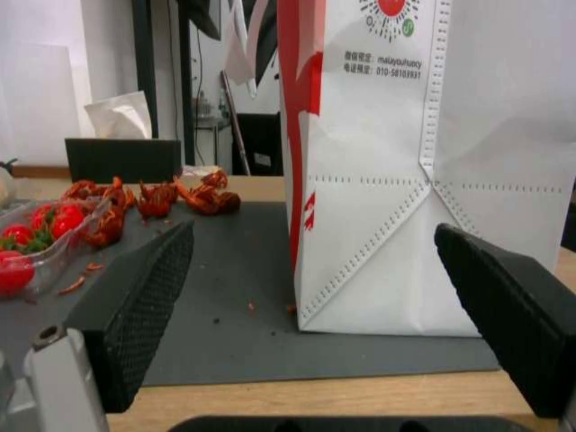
[request] Is the takeout bag at <384, 180> more remote from the camera than the point at <167, 411>? Format: JSON
[reply] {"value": true}
[request] The takeout bag at <384, 180> is how far from the point at <326, 191>? Measure in inches. Format: JSON
[reply] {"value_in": 1.8}
[request] camera-to-point at <16, 324> minus camera-to-point at <549, 149>? Measure in inches. Format: JSON
[reply] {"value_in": 1.4}
[request] Calculate the distance from the point at <402, 45> to the point at <16, 324>. Measure in inches. Format: JSON
[reply] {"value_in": 14.1}
[request] How far is the point at <398, 308> from me, looking through this camera? Measure in inches. Format: JSON
[reply] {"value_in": 9.4}
[request] How distant is the point at <549, 149> from the point at <167, 411>? Measure in inches. Format: JSON
[reply] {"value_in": 11.8}
